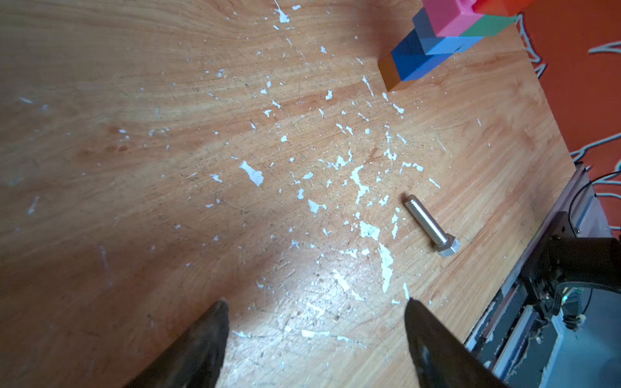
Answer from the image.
- distance between the brown brick located at (389, 76) and the spot at (459, 321) (centimeters): 25
- the brown brick located at (389, 76) distance to camera (centimeters): 23
- camera proximity the spot at (459, 321) vs the spot at (540, 31): spot at (459, 321)
- distant one of the spot at (328, 365), the spot at (424, 207): spot at (424, 207)
